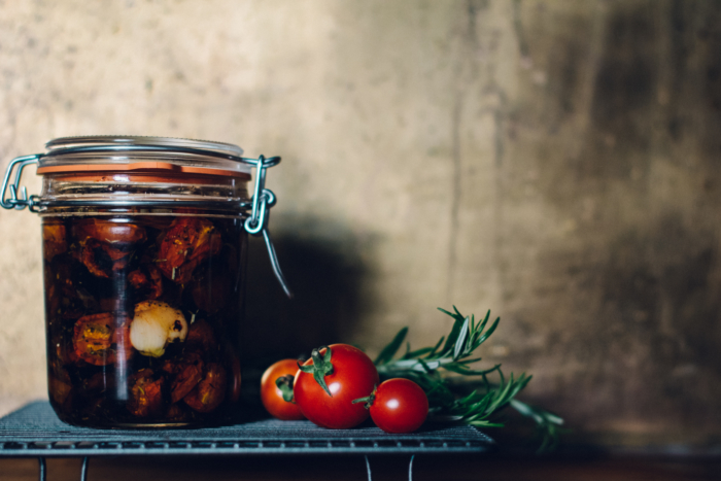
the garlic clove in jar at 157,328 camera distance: 335 millimeters
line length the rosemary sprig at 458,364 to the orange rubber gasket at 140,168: 183 millimeters
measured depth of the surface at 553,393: 475 millimeters
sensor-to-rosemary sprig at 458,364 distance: 380 millimeters
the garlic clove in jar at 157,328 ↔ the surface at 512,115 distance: 261 millimeters
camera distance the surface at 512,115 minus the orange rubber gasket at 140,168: 136 millimeters
